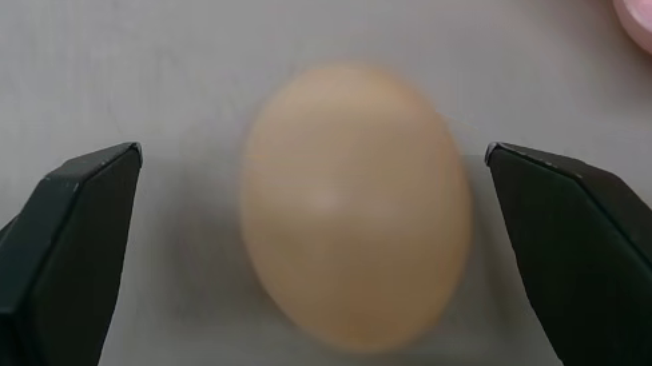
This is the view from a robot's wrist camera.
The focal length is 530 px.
What's the depth to the egg? [m]
Answer:
Approximately 0.082 meters.
The egg width? [m]
Answer:
Approximately 0.041 meters.
